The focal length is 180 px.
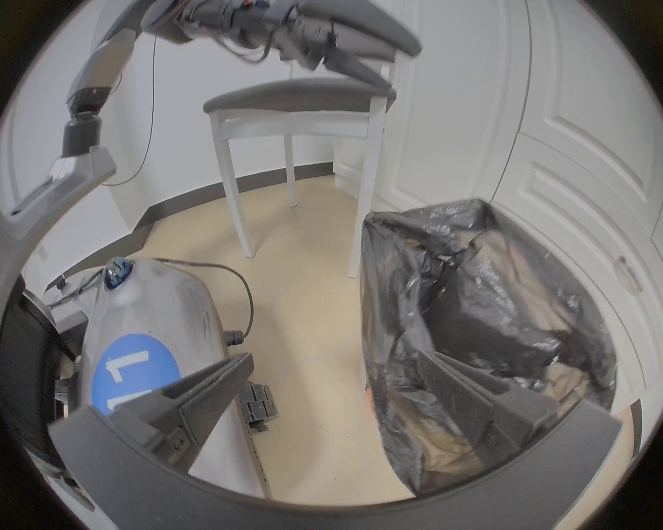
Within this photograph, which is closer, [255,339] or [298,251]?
[255,339]

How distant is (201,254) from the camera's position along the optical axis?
55.2 cm

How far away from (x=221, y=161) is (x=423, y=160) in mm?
569

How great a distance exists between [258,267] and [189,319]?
39.1 centimetres

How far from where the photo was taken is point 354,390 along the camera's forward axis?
0.296 metres

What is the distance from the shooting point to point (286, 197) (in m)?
0.883

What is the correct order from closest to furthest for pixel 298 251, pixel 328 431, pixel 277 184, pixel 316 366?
1. pixel 328 431
2. pixel 316 366
3. pixel 298 251
4. pixel 277 184

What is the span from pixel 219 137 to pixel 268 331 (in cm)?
44.7

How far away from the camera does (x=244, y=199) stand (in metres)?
0.869

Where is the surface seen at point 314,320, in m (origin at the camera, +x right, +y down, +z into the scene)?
(-0.039, 0.127, 0.404)

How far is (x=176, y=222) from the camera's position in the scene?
0.713 meters

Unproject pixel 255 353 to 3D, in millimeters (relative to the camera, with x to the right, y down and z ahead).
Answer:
(-159, 184, 335)

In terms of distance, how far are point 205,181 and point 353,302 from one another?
98.9 cm

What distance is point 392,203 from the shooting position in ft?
2.201

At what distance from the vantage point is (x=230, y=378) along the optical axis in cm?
6.7

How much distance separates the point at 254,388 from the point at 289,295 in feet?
0.851

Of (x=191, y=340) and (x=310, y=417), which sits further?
(x=310, y=417)

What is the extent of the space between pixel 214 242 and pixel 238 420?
0.654 metres

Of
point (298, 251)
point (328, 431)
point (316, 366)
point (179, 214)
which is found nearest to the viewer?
point (328, 431)

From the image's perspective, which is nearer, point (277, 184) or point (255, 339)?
point (255, 339)

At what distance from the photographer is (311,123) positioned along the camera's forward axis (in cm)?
26.3

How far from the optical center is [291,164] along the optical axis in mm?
670

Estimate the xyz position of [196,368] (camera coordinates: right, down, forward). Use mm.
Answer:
(-104, 79, 105)
